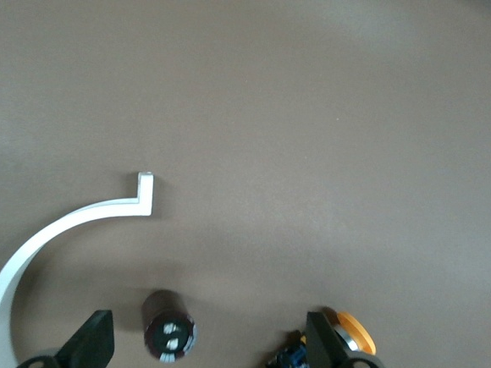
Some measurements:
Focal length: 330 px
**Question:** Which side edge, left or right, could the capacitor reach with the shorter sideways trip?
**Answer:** left

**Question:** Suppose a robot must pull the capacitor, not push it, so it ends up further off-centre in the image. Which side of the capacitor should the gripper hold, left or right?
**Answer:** left

